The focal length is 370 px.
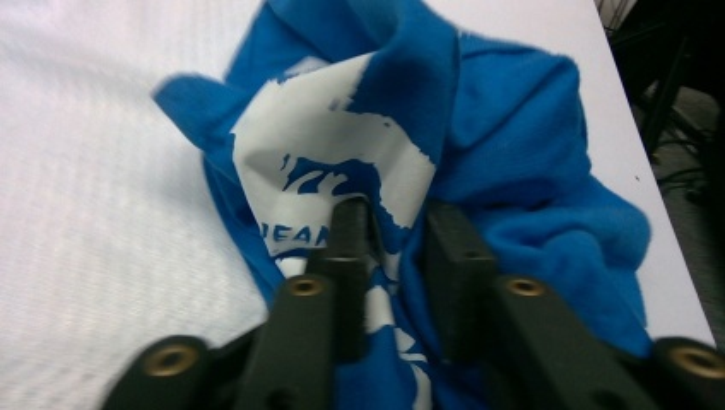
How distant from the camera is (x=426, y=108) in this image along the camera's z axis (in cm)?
8.3

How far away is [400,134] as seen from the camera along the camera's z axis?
86 mm

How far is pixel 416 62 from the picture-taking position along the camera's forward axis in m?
0.078

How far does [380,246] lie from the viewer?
0.097 meters

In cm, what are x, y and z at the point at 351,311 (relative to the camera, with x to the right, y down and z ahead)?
(-0.2, 2.2, 7.5)

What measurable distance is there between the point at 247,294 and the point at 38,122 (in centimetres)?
10.7

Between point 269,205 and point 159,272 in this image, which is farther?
point 159,272

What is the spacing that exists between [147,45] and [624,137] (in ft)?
0.765

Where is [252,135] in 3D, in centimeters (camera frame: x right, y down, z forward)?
(-2.6, -1.6, 8.9)

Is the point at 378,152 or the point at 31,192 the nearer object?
the point at 378,152

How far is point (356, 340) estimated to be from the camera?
7.6cm

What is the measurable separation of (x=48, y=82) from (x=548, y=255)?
0.625 ft

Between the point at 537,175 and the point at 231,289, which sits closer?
the point at 537,175

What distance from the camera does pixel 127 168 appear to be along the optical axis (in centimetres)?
13.3

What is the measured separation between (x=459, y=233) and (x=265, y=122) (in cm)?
5.1

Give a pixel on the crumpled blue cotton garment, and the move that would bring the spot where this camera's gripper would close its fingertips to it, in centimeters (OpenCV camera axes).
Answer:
[512, 146], offset (2.9, -2.1, -1.9)

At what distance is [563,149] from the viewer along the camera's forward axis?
0.315ft

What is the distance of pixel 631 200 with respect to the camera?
16.1 centimetres
